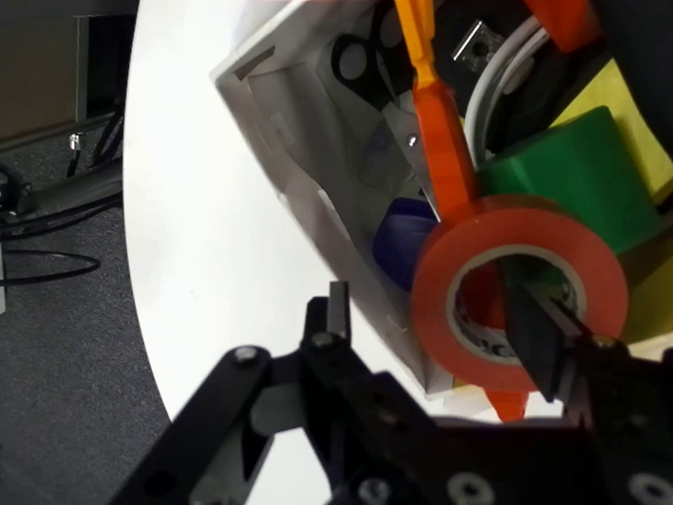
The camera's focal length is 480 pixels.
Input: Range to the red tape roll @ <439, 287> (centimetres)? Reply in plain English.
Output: Relative to the camera, the red tape roll @ <439, 287> sits at a depth of 16.1 centimeters.
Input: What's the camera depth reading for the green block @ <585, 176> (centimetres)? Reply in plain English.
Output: The green block @ <585, 176> sits 17.1 centimeters from the camera.
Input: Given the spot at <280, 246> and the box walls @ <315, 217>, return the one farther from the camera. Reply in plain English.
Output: Comparing the box walls @ <315, 217> and the spot at <280, 246>, the more distant object is the spot at <280, 246>.
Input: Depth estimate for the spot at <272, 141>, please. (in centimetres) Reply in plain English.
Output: From where the picture was taken, the spot at <272, 141> is about 21.4 centimeters away.
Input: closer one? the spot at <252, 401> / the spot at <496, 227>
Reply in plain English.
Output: Between the spot at <252, 401> and the spot at <496, 227>, the one closer to the camera is the spot at <252, 401>.
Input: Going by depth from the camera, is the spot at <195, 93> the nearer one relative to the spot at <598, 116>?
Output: no
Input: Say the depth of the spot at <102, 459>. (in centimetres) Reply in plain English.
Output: In this image, the depth of the spot at <102, 459> is roughly 212.7 centimeters.
